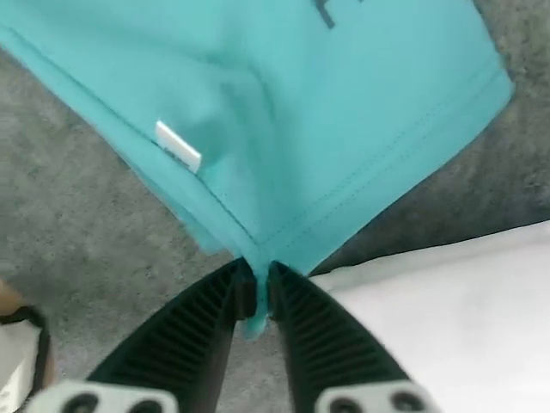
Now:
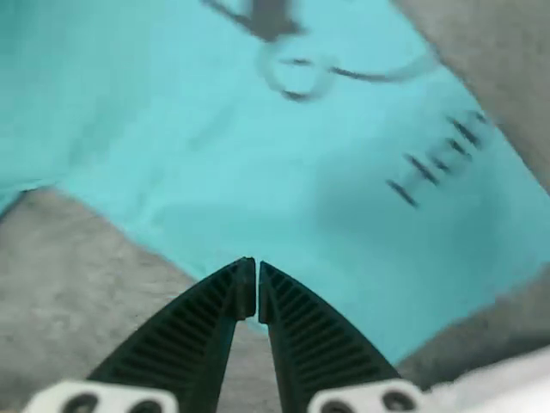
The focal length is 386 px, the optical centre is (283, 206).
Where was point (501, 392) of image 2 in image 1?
[401, 279]
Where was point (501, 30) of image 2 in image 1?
out of view
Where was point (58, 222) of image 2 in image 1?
out of view
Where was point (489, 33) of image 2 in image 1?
out of view
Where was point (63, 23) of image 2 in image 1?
out of view
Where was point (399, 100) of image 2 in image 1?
out of view
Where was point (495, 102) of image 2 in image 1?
out of view
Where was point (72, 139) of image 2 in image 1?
out of view
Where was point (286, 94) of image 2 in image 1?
out of view
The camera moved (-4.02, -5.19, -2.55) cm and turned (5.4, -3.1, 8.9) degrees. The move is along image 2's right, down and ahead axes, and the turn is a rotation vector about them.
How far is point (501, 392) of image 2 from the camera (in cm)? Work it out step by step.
Same point in image 1: (401, 279)
Lens distortion: small
Without the rotation = (401, 279) rotated by (-5.4, 3.1, -8.9) degrees = (440, 297)
Parallax in y = 297 - 392 = -95 px
Pixels from centre = 297 - 206 = 91 px
Depth = (focal length × move down - pixels from centre × move ahead) / parallax = (386 × (-5.19) - 91 × (-2.55)) / (-95) = (-2003.34 - (-232.05)) / (-95) = -1771.29 / (-95) = 18.6 cm
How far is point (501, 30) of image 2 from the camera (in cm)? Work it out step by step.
Same point in image 1: out of view, so can't triangulate
Estimated depth ≈ 17.0 cm
